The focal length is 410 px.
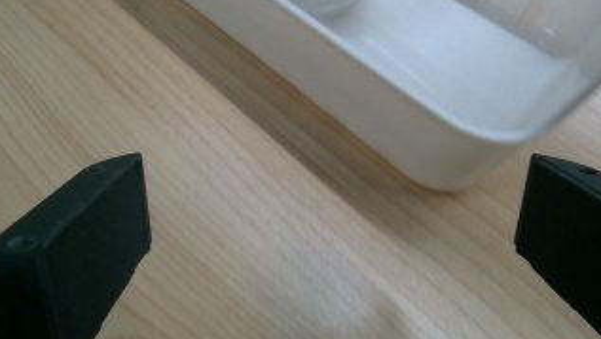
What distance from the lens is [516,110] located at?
189 millimetres

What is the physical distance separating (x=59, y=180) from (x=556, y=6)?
23.8 cm

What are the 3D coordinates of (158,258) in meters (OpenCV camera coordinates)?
(-0.049, 0.031, 0.144)

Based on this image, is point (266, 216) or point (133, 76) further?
point (133, 76)

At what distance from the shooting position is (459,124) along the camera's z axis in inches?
4.82

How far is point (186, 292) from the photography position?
139 millimetres

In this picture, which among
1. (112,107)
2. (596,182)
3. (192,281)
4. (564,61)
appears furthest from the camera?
(564,61)

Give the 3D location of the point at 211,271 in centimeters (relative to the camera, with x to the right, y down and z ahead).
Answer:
(-3.1, 3.5, 14.3)

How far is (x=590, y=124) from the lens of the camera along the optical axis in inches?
7.50

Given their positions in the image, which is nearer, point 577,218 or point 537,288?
point 577,218

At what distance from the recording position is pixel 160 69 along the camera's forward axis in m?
0.19

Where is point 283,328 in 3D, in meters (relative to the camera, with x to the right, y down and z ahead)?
(-0.006, 0.051, 0.136)

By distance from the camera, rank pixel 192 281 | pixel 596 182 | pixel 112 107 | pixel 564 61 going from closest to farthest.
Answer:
pixel 596 182
pixel 192 281
pixel 112 107
pixel 564 61

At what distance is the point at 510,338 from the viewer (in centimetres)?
14.1

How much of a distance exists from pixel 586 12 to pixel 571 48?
0.058ft

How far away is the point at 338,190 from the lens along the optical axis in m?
0.16

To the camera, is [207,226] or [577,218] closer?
[577,218]

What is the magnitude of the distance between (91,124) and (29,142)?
0.080 ft

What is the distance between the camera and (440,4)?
0.22 metres

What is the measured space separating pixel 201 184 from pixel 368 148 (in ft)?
0.23

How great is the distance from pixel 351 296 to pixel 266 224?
0.04 m

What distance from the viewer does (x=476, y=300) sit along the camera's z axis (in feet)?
0.48

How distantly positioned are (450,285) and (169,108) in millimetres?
131
